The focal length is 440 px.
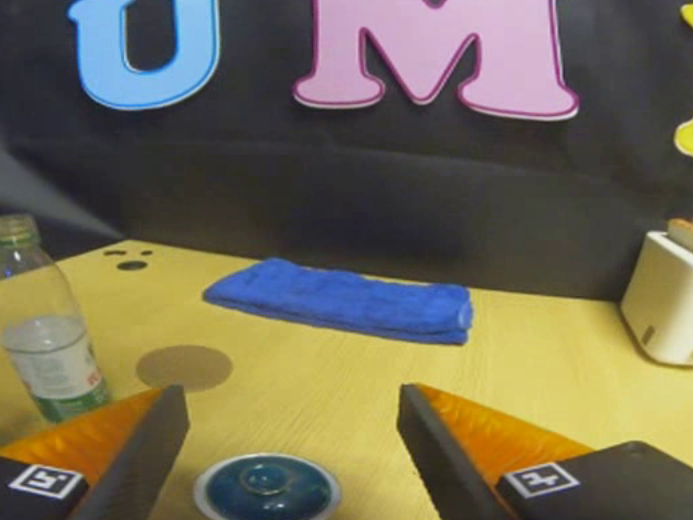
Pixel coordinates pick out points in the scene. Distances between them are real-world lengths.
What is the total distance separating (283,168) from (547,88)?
16.41 inches

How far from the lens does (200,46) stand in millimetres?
572

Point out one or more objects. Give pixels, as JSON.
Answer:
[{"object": "teacup lid", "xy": [265, 491]}]

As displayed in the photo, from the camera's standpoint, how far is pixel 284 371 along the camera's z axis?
16.97 inches

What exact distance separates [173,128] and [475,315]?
589 mm

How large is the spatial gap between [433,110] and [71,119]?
698mm

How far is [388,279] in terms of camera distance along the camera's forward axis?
0.688m

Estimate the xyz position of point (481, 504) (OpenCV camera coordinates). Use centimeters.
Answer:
(3.2, 6.2, 7.8)

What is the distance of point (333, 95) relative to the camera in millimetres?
569

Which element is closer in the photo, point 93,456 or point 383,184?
point 93,456

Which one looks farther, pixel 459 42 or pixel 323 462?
pixel 459 42

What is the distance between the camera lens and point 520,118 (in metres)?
0.520

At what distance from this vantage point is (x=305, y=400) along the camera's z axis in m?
0.384

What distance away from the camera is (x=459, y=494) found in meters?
0.090

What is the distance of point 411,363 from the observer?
458mm

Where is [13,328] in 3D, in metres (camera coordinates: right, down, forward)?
(-0.215, 0.055, 0.214)

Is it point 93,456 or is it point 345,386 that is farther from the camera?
point 345,386

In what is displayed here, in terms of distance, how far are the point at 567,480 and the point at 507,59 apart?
569 millimetres
